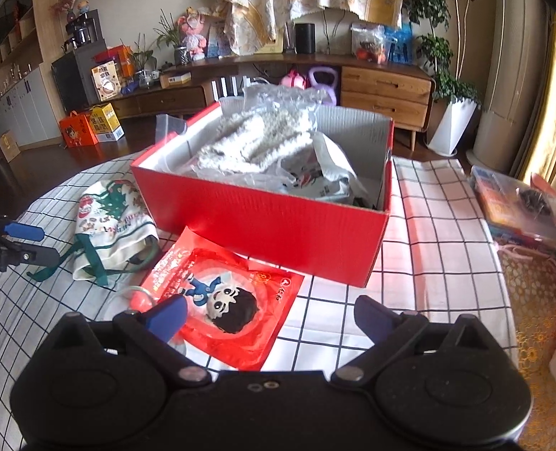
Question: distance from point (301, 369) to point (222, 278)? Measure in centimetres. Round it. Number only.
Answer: 12

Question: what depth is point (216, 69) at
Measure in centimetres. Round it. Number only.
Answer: 149

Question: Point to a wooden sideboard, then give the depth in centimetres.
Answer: (381, 87), 121 centimetres

